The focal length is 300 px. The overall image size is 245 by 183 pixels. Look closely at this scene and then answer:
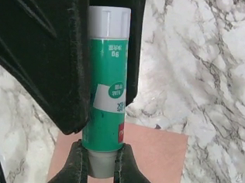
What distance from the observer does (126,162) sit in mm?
114

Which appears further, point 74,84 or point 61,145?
point 61,145

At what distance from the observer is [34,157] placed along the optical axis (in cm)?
39.3

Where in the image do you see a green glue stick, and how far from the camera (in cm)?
(107, 109), 12.6 cm

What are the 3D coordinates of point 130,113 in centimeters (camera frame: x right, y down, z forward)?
(1.0, 2.9, 39.6)

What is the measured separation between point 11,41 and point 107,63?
37 millimetres

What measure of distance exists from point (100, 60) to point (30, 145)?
311mm

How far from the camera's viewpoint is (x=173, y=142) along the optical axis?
0.379 m

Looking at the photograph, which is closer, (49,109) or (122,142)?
(49,109)

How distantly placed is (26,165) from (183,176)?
7.96 inches

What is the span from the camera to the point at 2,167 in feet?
1.289

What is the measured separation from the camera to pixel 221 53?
1.337ft

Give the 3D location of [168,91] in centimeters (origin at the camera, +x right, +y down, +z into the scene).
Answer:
(6.0, 0.0, 40.0)

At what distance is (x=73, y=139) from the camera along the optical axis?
39.4 centimetres

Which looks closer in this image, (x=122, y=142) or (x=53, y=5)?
(x=53, y=5)

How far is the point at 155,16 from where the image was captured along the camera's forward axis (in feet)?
1.421

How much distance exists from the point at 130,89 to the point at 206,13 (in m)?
0.321

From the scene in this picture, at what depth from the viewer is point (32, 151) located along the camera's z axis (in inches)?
15.57
